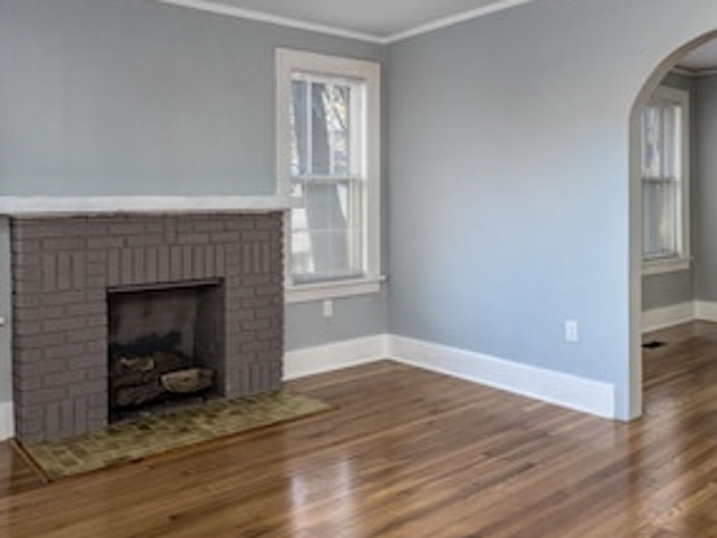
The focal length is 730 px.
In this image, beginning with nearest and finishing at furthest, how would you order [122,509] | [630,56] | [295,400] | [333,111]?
[122,509] < [630,56] < [295,400] < [333,111]

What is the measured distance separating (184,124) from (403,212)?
1.78m

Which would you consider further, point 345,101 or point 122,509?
point 345,101

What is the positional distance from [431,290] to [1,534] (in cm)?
317

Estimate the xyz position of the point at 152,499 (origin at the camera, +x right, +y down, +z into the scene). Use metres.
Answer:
(-0.86, 0.97, 3.16)

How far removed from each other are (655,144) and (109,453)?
546 centimetres

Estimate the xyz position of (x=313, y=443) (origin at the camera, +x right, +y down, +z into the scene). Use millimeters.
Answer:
(-220, 895, 3792)

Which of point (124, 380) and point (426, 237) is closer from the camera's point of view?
point (124, 380)

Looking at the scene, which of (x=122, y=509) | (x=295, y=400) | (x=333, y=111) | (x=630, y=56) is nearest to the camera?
(x=122, y=509)

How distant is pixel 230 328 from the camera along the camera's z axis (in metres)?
4.54

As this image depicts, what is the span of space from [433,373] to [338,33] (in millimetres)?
2536

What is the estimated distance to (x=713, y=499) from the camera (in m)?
2.98

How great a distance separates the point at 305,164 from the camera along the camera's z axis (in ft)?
17.1

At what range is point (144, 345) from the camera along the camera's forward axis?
4.60 meters

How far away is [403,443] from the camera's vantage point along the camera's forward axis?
3.76 meters

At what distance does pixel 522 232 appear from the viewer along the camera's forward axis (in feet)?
14.9

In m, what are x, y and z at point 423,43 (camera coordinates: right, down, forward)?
(0.49, -1.64, 5.17)

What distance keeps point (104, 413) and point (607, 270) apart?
2.90 meters

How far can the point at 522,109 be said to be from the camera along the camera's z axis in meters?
4.48

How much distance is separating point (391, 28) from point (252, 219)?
178 centimetres

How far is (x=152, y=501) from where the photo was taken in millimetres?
3132

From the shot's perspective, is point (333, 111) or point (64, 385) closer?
point (64, 385)

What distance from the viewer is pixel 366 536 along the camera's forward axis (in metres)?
2.75
